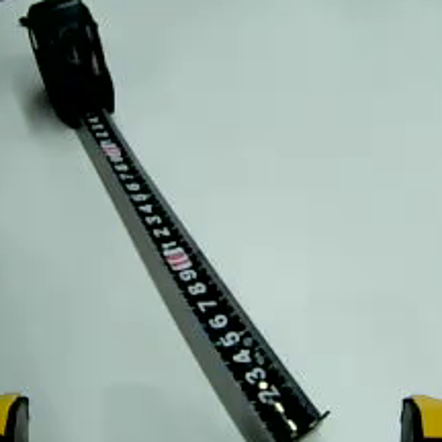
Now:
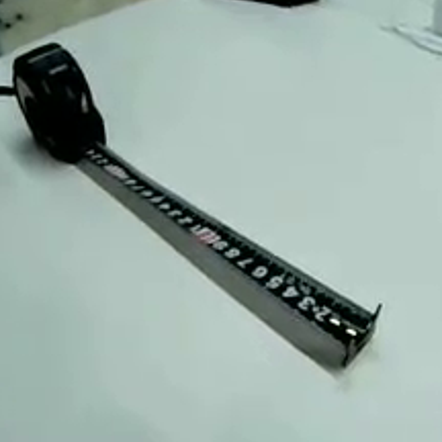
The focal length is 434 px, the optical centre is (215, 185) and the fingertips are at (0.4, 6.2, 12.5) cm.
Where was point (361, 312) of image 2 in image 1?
[309, 406]
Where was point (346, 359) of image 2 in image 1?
out of view
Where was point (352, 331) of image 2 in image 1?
[294, 424]
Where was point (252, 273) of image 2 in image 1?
[209, 320]
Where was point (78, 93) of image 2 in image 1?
[87, 55]
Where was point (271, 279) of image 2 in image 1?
[227, 334]
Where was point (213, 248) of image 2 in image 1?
[178, 278]
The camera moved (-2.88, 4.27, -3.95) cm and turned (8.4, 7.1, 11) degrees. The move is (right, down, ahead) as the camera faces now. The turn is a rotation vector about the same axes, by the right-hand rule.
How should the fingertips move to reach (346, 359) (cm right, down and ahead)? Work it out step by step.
Same point in image 1: out of view, so can't triangulate
Depth by eye ≈ 17.4 cm
Right of the camera ≈ 5.8 cm
Down from the camera ≈ 7.6 cm
Offset = (right, down, depth) − fingertips = (5.8, 7.6, 17.4) − (0.4, 6.2, 12.5) = (5.4, 1.4, 4.9) cm
Would the fingertips close on that exact spot? no
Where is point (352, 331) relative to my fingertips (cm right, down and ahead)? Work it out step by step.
Same point in image 1: (294, 424)
Lens distortion: too large to triangulate
Depth by eye ≈ 17.4 cm
Right of the camera ≈ 6.0 cm
Down from the camera ≈ 6.3 cm
Offset = (right, down, depth) − fingertips = (6.0, 6.3, 17.4) − (0.4, 6.2, 12.5) = (5.6, 0.1, 4.9) cm
Would the fingertips close on that exact spot? no
